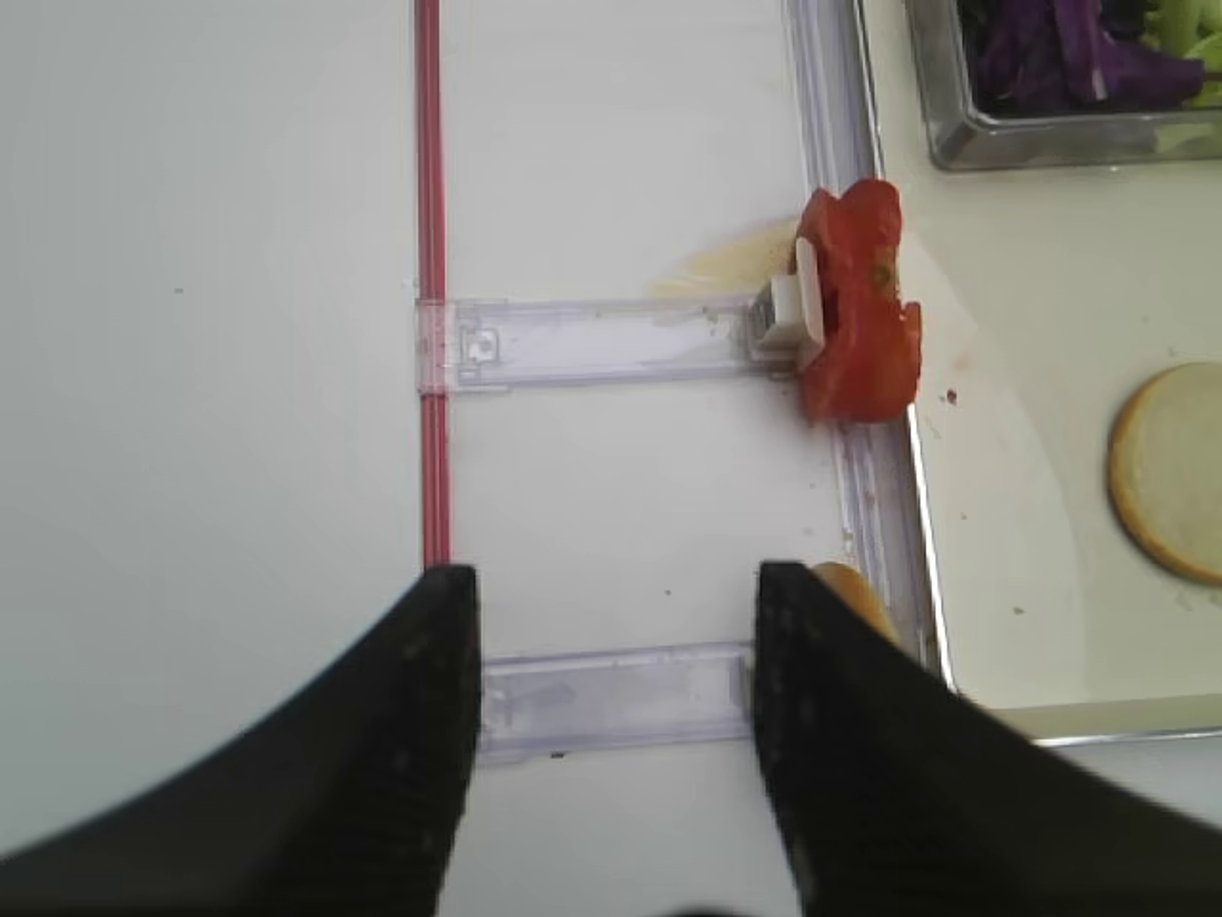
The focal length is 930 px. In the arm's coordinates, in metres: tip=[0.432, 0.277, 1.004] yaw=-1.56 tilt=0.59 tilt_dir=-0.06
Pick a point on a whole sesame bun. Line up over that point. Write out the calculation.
Whole sesame bun: at (1165, 459)
Going straight down, the gripper lands at: (581, 618)
Offset right in the image ≈ 0.226 m
Offset up in the image ≈ 0.060 m
Image right, in the arm's axes = (cos(yaw), sin(yaw)) = (cos(-1.56), sin(-1.56)) = (0.011, -1.000)
Image up, in the arm's axes = (-sin(yaw), cos(yaw)) = (1.000, 0.011)
Move = offset right × image right + offset up × image up = 0.226 × (0.011, -1.000) + 0.060 × (1.000, 0.011) = (0.062, -0.225) m
Goal = tip + move = (0.432, 0.277) + (0.062, -0.225) = (0.494, 0.052) m
Length of the move = √(0.062² + (-0.225)²) = 0.233 m
Already lined up (within 0.02 m)? 0.233 ≥ 0.02, so no
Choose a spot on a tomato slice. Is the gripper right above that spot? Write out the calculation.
Tomato slice: at (863, 377)
Going straight down, the gripper lands at: (581, 618)
Offset right in the image ≈ 0.098 m
Offset up in the image ≈ 0.082 m
Image right, in the arm's axes = (cos(yaw), sin(yaw)) = (cos(-1.56), sin(-1.56)) = (0.011, -1.000)
Image up, in the arm's axes = (-sin(yaw), cos(yaw)) = (1.000, 0.011)
Move = offset right × image right + offset up × image up = 0.098 × (0.011, -1.000) + 0.082 × (1.000, 0.011) = (0.083, -0.097) m
Goal = tip + move = (0.432, 0.277) + (0.083, -0.097) = (0.515, 0.180) m
Length of the move = √(0.083² + (-0.097)²) = 0.128 m
Lined up (within 0.02 m)? 0.128 ≥ 0.02, so no
